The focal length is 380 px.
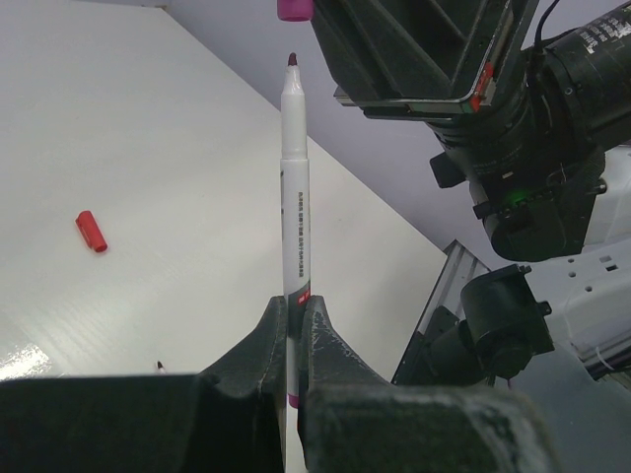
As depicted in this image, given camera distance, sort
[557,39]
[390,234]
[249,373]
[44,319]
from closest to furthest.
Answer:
[249,373] → [557,39] → [44,319] → [390,234]

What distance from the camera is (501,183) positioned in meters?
0.260

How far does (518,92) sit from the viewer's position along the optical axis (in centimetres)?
19.7

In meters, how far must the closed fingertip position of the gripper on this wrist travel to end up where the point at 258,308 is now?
0.248

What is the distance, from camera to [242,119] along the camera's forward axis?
2.005 ft

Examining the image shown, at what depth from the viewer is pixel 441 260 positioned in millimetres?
640

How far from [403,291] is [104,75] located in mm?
497

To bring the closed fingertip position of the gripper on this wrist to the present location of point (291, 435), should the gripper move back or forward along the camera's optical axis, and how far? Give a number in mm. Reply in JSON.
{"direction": "back", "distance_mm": 101}

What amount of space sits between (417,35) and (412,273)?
0.452 metres

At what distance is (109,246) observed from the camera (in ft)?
1.138

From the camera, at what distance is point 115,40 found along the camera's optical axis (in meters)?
0.577

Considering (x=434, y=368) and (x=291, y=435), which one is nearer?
(x=291, y=435)

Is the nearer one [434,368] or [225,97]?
[434,368]

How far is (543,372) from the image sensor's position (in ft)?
1.892

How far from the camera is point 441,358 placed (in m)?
0.425

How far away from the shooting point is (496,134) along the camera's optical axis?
21.4cm

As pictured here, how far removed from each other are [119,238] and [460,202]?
53.2 cm

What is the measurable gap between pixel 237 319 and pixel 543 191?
0.903 feet

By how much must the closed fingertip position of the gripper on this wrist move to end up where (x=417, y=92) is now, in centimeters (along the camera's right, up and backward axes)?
(4.7, 8.4, -0.6)

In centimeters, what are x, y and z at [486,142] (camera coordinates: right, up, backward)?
(9.6, 5.6, -21.9)

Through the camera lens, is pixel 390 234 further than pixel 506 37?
Yes

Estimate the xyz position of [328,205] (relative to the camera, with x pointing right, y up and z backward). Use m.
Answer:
(0.012, 0.051, -0.574)

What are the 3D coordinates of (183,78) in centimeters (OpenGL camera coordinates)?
(-21.7, 25.6, -60.4)

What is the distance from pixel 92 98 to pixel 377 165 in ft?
1.486

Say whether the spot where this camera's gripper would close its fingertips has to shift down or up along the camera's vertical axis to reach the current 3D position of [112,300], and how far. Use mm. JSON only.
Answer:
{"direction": "down", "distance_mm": 25}

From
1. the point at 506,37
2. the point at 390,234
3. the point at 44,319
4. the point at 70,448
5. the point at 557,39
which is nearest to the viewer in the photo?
the point at 70,448

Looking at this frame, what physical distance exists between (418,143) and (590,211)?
427mm
